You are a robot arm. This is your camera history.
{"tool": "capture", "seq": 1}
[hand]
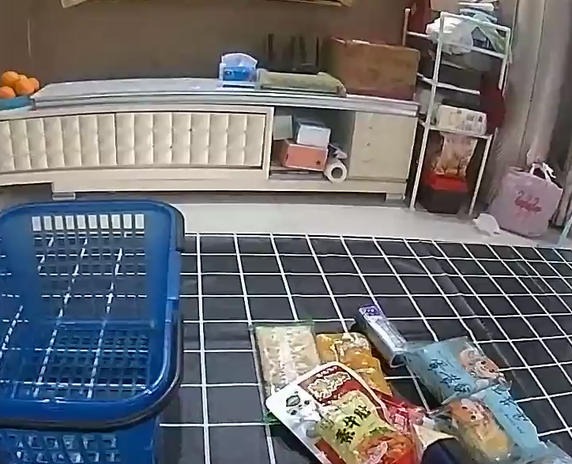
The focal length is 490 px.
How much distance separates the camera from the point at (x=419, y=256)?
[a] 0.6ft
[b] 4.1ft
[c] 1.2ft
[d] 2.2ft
d

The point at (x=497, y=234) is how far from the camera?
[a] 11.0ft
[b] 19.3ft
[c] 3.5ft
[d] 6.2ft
d

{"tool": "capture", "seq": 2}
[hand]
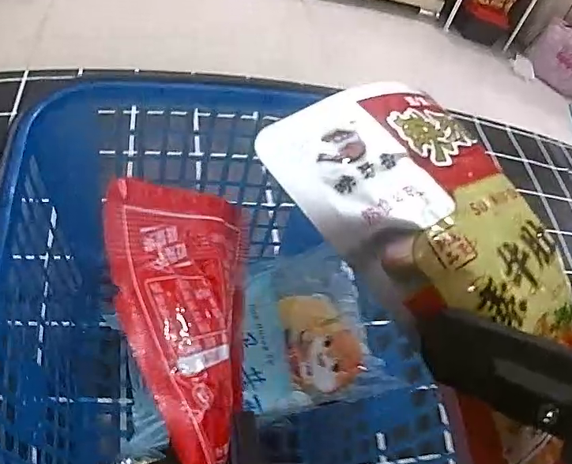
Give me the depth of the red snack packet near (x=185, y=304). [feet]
0.3ft

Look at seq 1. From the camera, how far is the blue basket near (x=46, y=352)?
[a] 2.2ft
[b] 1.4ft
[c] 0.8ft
b

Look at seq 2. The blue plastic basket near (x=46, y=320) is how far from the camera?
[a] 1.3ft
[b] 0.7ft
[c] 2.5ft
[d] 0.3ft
b

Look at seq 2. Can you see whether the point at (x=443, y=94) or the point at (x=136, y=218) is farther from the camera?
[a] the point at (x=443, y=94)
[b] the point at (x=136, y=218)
a

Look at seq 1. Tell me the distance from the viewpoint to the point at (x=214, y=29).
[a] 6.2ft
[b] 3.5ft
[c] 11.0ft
a

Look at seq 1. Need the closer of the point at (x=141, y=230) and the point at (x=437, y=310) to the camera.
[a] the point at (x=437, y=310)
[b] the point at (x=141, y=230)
b

